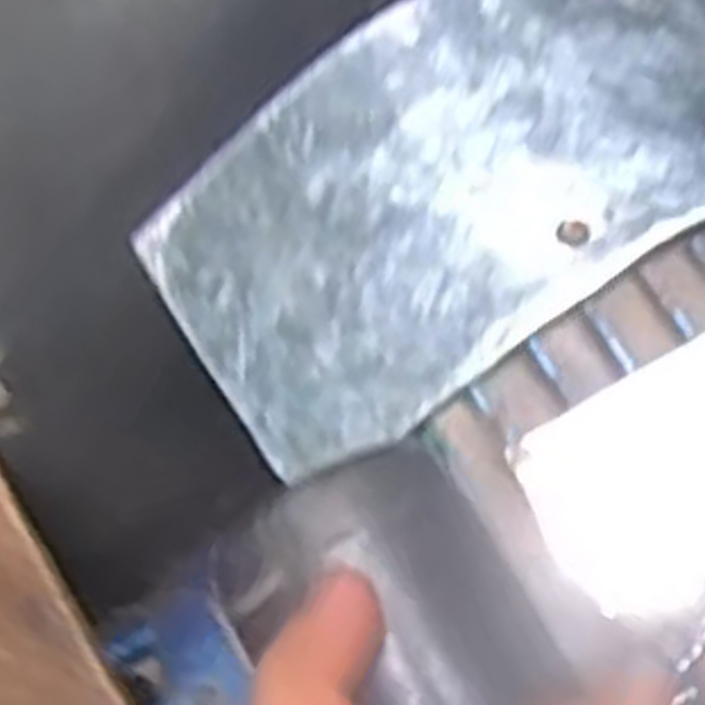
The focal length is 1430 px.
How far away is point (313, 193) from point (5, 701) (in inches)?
10.80

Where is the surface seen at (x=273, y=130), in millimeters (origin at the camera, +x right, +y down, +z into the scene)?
(-20, -56, 357)

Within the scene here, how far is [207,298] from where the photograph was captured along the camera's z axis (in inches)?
14.21

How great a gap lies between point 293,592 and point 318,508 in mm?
17

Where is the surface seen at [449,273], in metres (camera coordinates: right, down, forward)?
(0.022, -0.018, 0.329)

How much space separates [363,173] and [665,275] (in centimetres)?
7.5

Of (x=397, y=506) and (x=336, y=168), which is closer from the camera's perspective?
(x=397, y=506)

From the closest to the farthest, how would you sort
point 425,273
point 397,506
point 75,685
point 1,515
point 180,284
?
1. point 397,506
2. point 425,273
3. point 180,284
4. point 1,515
5. point 75,685

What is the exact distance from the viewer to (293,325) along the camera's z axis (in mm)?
347

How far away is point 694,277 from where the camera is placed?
0.335 metres

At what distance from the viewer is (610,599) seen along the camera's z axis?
306 millimetres

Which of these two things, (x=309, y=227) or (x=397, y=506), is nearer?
(x=397, y=506)

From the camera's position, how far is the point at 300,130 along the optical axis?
35.4 cm

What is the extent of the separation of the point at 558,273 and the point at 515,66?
5.7 centimetres

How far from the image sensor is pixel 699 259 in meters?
0.329

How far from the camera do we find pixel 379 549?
296 mm

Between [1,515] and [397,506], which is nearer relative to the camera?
[397,506]

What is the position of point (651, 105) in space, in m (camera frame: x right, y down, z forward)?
(0.071, -0.059, 0.339)

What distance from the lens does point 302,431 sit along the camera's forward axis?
0.343 metres

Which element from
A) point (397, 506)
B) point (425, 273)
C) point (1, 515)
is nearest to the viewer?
point (397, 506)

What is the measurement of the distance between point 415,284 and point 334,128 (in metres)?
0.048

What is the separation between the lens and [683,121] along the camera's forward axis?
0.337 m

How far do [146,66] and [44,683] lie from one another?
10.89 inches
